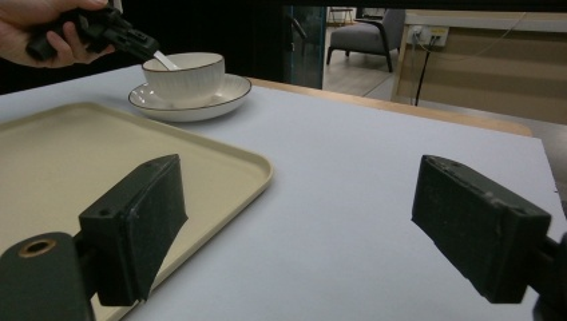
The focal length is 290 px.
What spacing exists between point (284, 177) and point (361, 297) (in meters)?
0.142

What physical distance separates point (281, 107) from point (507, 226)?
40.9 cm

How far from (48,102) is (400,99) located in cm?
144.6

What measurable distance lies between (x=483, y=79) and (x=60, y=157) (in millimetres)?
1547

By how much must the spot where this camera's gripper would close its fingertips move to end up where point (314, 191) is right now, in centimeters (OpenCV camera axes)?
(2.1, 2.3, 15.8)

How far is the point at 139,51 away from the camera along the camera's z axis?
16.64 inches

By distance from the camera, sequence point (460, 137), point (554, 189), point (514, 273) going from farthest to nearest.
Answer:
1. point (460, 137)
2. point (554, 189)
3. point (514, 273)

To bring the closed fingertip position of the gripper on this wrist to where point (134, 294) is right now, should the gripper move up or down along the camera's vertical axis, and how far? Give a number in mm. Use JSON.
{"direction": "down", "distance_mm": 25}

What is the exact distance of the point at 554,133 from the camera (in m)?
1.840

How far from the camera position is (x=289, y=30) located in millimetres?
1581

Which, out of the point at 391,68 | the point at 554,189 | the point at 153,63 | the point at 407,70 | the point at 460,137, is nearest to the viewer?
the point at 554,189

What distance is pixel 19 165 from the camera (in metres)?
0.315

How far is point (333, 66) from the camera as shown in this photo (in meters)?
3.391

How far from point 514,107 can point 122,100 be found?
5.020ft

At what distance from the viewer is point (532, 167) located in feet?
0.973

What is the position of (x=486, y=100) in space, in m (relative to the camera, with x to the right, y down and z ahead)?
(0.933, -0.272, 1.325)

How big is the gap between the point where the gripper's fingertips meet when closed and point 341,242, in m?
0.122

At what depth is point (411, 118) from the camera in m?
0.414

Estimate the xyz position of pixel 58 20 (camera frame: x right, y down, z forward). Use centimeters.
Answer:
(-30.4, -18.9, 39.0)

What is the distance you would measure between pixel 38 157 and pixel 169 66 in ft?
0.679

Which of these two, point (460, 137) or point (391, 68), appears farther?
point (391, 68)

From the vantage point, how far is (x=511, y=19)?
1.163 meters

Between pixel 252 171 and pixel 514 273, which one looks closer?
pixel 514 273

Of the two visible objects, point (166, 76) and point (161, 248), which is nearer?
point (161, 248)

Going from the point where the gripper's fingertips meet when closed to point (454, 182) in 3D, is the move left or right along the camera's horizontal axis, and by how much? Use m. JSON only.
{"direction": "right", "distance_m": 0.039}

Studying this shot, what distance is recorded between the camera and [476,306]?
0.169 metres

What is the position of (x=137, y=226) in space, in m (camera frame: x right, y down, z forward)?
(-0.033, 0.015, 0.066)
